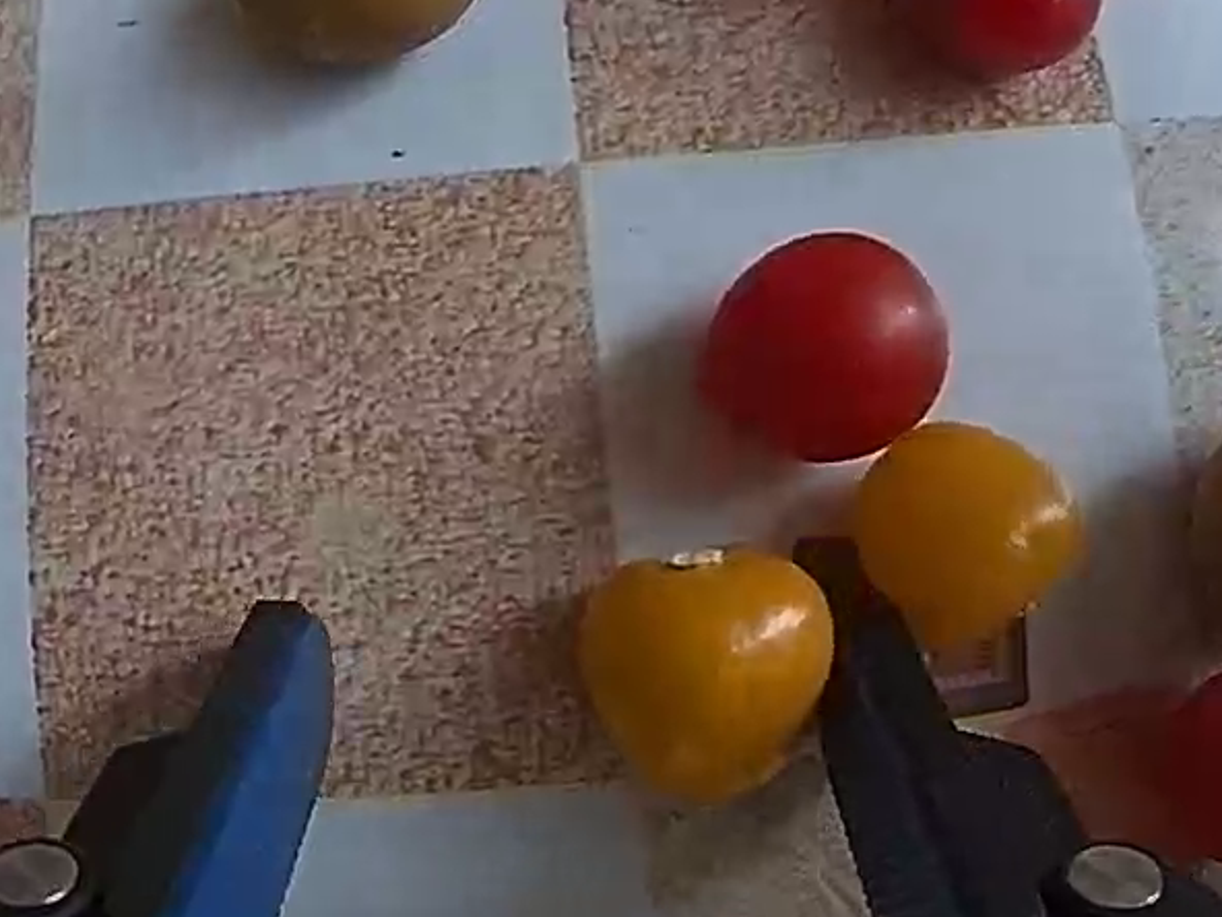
I'm about to grab the yellow tomato at x=704, y=659. How wide is it in m? 0.022
The red tomato at x=830, y=341: how wide in m? 0.023
Let me know the depth of the yellow tomato at x=704, y=659. [m] 0.107
